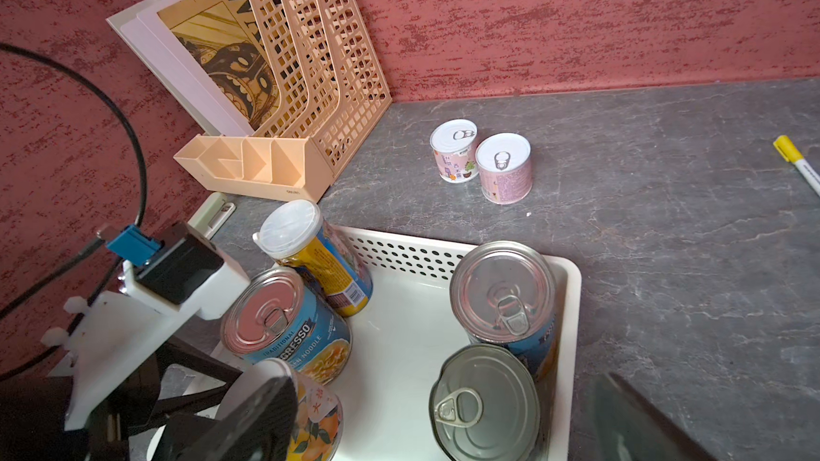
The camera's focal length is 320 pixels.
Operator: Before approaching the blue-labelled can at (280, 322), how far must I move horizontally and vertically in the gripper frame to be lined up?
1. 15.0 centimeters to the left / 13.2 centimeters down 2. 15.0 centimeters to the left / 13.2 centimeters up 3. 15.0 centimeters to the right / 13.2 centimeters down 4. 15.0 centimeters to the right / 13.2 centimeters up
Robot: 1
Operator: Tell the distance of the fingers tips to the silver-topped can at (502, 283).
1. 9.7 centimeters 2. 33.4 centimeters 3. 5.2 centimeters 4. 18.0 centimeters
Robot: 4
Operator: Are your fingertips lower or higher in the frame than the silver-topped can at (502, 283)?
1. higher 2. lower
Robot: 2
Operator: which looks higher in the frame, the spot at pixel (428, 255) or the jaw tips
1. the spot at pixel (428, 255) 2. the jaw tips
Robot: 1
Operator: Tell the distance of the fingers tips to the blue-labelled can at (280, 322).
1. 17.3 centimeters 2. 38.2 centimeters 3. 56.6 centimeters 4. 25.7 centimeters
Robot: 4
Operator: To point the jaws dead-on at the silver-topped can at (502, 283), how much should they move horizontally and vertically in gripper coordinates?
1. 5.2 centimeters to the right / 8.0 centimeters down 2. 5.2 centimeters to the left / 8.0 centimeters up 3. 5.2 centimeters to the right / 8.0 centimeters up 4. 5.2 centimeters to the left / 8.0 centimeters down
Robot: 1
